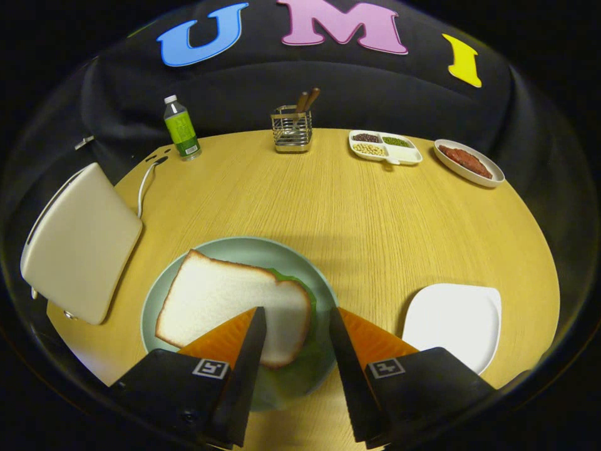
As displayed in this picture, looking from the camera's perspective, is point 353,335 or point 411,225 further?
point 411,225

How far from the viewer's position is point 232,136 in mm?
539

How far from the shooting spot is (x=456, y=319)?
147 millimetres

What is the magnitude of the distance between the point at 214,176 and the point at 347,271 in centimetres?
32.6

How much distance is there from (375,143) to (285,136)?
190mm

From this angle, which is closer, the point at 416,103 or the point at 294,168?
the point at 294,168

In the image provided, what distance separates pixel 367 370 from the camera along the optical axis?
0.065 meters

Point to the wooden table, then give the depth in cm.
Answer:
[371, 213], 27.4 cm

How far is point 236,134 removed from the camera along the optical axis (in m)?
0.544

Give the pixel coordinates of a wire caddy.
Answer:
(292, 130)

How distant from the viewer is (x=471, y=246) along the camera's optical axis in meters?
0.211

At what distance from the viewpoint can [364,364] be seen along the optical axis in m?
0.072

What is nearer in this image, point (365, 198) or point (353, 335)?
point (353, 335)

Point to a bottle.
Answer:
(182, 127)

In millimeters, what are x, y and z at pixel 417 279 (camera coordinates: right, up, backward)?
(132, -69, -197)

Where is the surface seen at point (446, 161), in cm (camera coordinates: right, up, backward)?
(31.0, 16.1, -34.0)

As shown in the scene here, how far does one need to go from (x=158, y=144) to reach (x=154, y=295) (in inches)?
31.77

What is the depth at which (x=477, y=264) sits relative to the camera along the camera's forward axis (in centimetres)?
19.0

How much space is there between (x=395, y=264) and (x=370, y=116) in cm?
50.7

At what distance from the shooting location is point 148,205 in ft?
1.111

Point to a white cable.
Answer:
[139,199]
